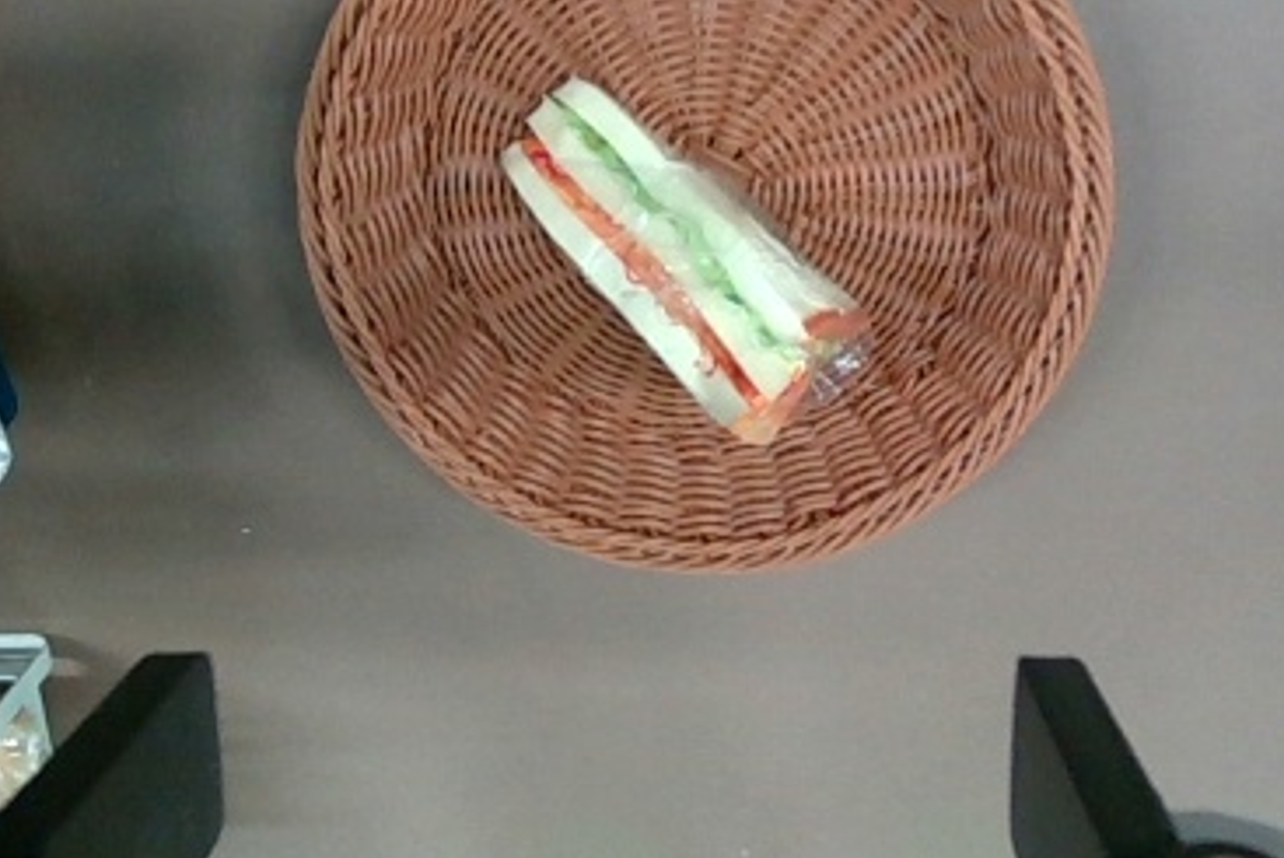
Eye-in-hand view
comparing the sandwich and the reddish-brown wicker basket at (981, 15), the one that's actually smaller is the sandwich.
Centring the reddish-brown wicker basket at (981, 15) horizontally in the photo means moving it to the left.
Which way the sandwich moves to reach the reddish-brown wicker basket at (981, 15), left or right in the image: right.
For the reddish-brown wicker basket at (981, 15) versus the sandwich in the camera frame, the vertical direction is up.
